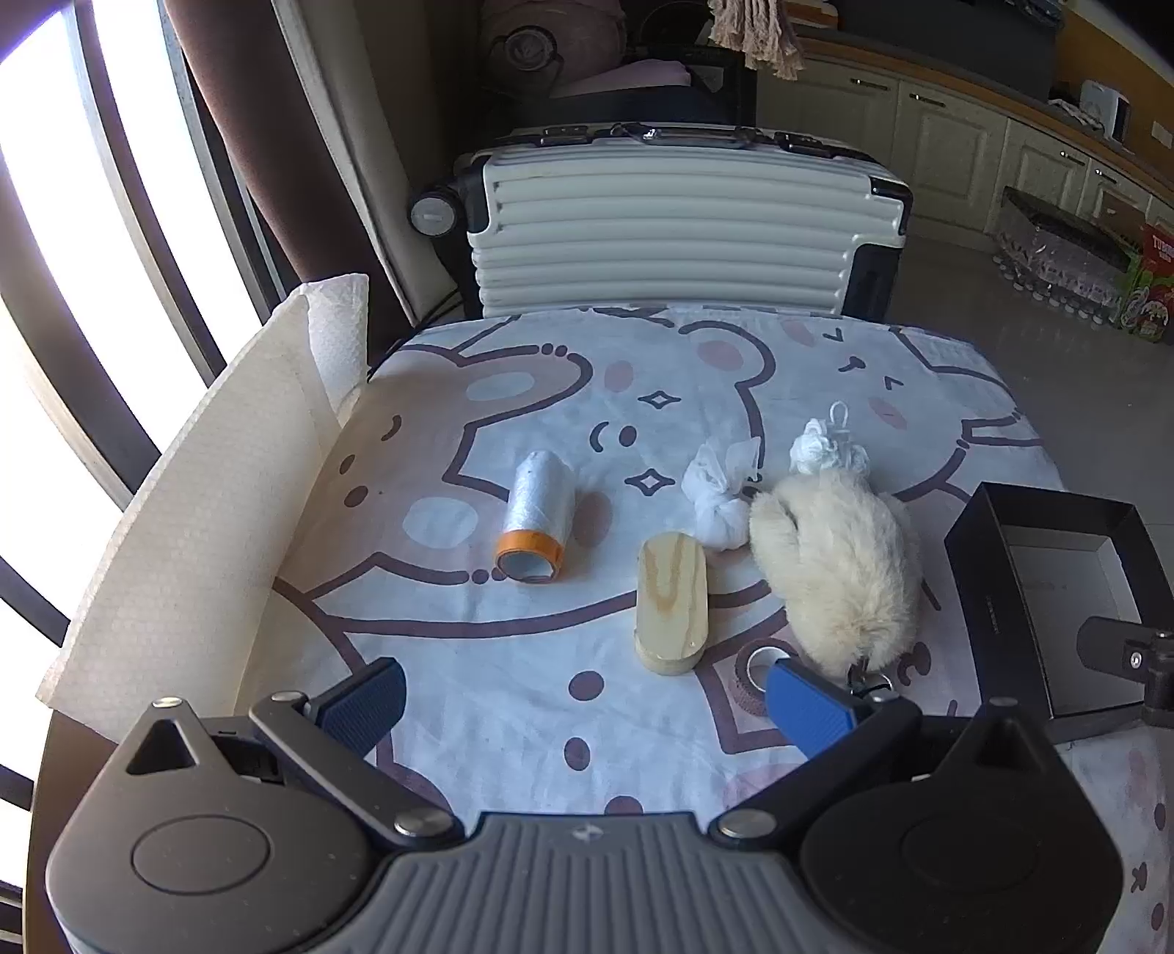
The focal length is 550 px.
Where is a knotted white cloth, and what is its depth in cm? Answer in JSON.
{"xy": [716, 496], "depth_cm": 37.0}
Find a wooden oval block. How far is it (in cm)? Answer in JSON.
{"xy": [672, 602], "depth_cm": 33.1}
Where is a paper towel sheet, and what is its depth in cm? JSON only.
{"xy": [191, 514], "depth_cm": 29.9}
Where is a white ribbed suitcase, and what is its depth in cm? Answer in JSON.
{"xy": [683, 221], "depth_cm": 48.7}
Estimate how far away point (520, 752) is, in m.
0.30
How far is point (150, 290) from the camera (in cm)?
34.6
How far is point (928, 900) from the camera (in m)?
0.04
